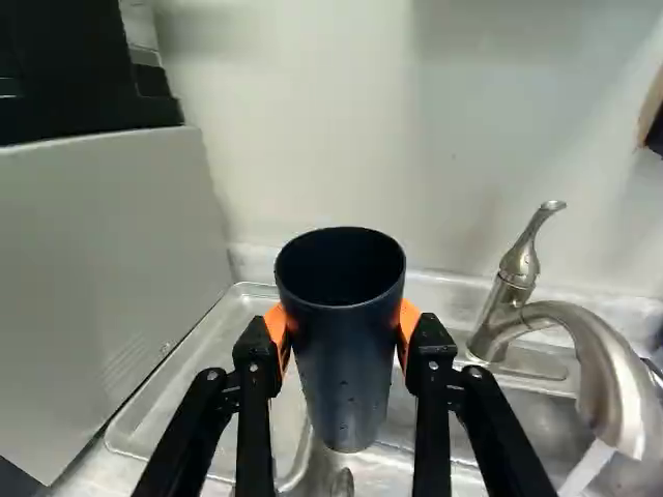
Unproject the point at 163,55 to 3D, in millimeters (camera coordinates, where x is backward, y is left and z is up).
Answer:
(-376, 277, 317)

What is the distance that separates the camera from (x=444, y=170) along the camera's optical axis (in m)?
0.391

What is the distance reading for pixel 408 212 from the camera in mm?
433

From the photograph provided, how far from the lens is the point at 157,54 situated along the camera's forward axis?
1.048ft

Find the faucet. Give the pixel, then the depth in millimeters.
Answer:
(611, 388), 167 millimeters

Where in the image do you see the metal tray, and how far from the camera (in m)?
[156, 413], 0.321 m

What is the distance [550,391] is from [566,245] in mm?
235

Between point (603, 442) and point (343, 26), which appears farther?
point (343, 26)

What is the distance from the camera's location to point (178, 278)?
36.7 centimetres

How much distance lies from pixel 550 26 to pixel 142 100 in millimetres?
504

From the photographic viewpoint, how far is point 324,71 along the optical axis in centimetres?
35.6

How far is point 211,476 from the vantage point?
26.1cm

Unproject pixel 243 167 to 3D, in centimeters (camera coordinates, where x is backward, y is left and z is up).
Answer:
(-44.2, 17.3, 16.4)

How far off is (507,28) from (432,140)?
149 millimetres

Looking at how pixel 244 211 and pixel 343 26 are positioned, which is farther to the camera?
pixel 244 211

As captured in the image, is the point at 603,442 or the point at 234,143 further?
the point at 234,143

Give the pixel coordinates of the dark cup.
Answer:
(344, 388)

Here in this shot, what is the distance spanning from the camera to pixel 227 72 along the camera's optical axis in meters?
0.376

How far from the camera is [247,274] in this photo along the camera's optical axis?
0.529 m

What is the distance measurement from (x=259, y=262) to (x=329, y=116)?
303 millimetres
